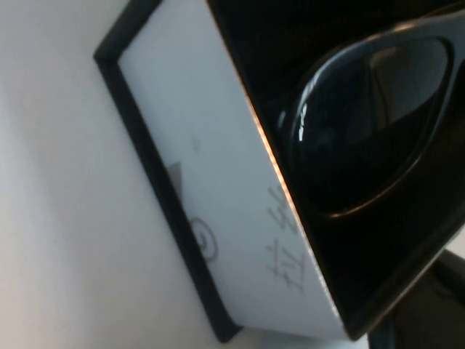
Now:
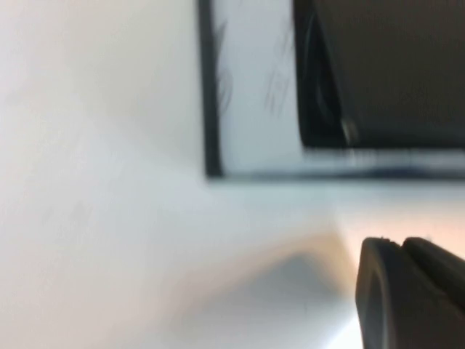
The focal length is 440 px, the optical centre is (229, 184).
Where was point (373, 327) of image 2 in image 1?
on the gripper
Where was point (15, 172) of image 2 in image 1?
out of view
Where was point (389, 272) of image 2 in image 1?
on the gripper
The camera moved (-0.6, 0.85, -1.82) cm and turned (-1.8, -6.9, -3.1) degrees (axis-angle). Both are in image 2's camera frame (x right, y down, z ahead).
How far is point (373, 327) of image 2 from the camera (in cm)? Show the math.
Same point in image 1: it moves with the camera, so can't triangulate
Depth: about 10.1 cm
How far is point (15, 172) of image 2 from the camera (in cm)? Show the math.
Same point in image 1: out of view, so can't triangulate
Depth: about 8.9 cm
